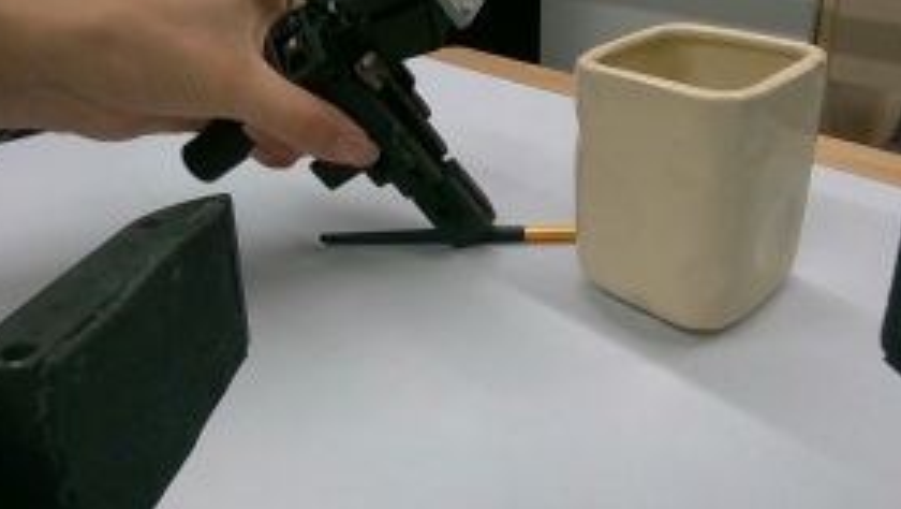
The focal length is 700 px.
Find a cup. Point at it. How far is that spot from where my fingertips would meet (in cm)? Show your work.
Where the fingertips would meet: pixel (559, 217), depth: about 11.2 cm
Cup: pixel (693, 169), depth: about 25.0 cm
Ahead = object depth - fingertip depth = 25.0 - 11.2 = 13.8 cm
Right of the fingertips: about 5.9 cm
Down from the fingertips: about -0.9 cm
Straight-line distance = sqrt(ahead^2 + right^2 + down^2) = sqrt(13.8^2 + 5.9^2 + (-0.9)^2) = 15.0 cm
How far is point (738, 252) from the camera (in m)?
0.267
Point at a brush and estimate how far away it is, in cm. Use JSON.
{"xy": [548, 230], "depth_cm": 36.3}
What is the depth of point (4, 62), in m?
0.265
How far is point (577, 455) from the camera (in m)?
0.235
